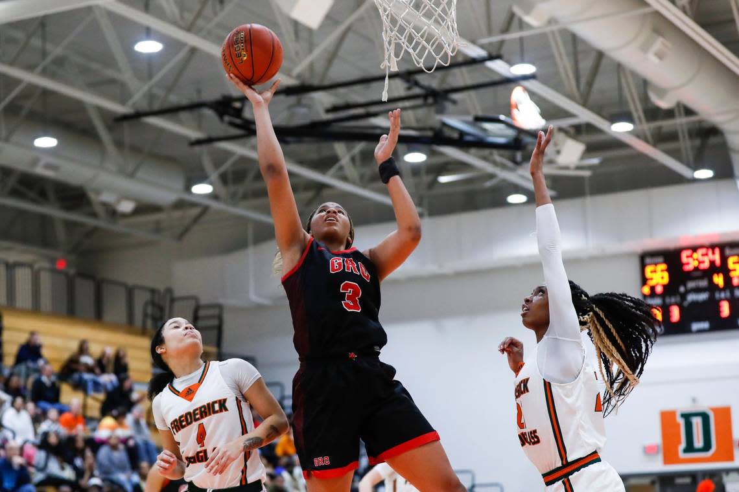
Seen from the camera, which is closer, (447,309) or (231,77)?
(231,77)

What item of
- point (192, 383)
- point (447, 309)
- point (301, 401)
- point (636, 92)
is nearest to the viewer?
point (301, 401)

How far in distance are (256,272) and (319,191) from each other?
2.06 metres

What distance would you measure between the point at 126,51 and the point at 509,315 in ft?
27.8

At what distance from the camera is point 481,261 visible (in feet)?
66.2

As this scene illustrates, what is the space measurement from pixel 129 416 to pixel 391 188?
1328 cm

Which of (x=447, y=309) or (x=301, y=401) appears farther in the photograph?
(x=447, y=309)

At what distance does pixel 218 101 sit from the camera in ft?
43.2

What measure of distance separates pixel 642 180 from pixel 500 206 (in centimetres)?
272

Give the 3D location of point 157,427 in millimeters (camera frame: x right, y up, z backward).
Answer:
(-1077, -926, -5648)

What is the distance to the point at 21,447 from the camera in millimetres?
13969

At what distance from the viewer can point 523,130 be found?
1373 centimetres

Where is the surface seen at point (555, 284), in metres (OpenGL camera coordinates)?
(0.75, -0.15, -4.46)

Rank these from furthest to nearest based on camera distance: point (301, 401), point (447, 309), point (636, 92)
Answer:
point (447, 309)
point (636, 92)
point (301, 401)

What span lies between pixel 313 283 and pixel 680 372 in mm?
14949

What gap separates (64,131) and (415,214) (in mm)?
13564

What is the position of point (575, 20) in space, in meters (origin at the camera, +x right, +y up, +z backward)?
(2.14, 2.34, -11.52)

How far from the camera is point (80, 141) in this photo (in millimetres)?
17578

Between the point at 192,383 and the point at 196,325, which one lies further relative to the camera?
the point at 196,325

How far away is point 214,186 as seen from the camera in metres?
20.0

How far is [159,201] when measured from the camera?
62.6 feet

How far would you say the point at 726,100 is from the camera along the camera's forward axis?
14180mm

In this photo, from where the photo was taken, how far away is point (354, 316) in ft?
14.9
